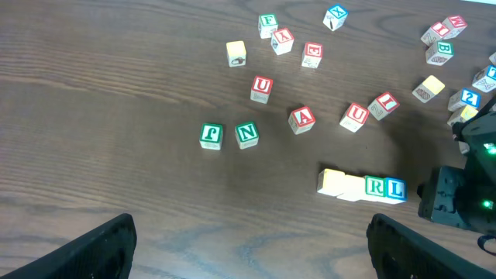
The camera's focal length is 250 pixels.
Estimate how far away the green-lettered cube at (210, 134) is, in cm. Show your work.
Real span ≈ 3.6 cm
Endpoints: (209, 148), (212, 124)
Span in pixels = √((212 - 209)² + (148 - 124)²) = 24 px
Distance from the camera = focal length · real span / span in pixels = 250 · 3.6 / 24 = 37.5 cm
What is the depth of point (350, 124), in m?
0.406
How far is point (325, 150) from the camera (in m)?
0.405
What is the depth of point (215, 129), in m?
0.376
